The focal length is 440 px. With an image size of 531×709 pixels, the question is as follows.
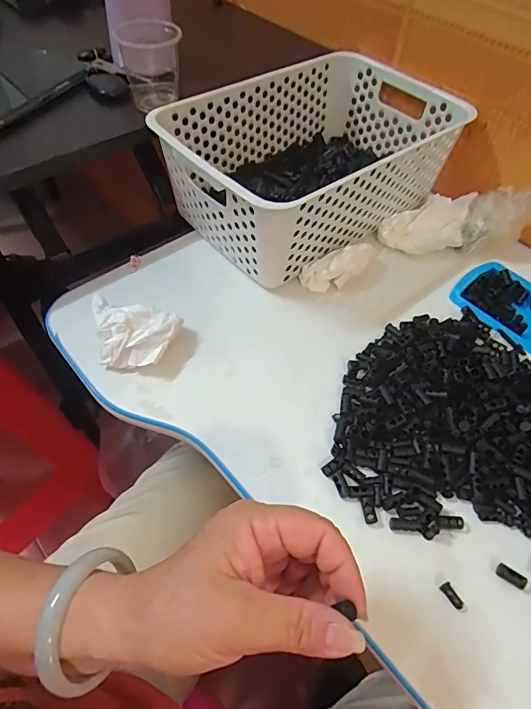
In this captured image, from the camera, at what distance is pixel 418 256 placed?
50.6 cm

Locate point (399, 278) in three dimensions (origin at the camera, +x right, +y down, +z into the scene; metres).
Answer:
(0.147, -0.083, 0.483)

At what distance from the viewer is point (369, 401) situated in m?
0.37

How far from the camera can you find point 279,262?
43.1 centimetres

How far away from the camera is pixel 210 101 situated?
485 millimetres

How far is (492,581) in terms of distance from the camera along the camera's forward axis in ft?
1.00

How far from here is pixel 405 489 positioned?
333 mm

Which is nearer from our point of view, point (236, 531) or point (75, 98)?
point (236, 531)

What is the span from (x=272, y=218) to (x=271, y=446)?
19.4cm

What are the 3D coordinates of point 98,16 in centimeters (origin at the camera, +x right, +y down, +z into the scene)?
(-26.6, -53.7, 70.2)

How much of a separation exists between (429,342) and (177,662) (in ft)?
1.04

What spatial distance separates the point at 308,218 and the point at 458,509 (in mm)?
270

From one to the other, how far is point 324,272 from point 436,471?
0.721ft

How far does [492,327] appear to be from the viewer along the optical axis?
444 mm

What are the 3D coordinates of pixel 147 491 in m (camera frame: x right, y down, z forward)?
(-0.126, 0.147, 0.473)

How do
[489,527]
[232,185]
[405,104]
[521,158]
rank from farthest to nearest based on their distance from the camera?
[405,104] > [521,158] > [232,185] > [489,527]

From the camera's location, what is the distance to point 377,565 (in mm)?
306

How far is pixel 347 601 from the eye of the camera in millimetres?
204

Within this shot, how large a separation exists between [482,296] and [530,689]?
0.34m

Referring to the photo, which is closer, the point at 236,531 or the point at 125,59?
the point at 236,531

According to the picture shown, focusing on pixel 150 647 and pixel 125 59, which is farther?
pixel 125 59

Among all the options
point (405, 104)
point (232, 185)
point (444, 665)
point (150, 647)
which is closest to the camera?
point (150, 647)

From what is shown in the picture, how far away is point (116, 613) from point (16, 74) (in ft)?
2.01
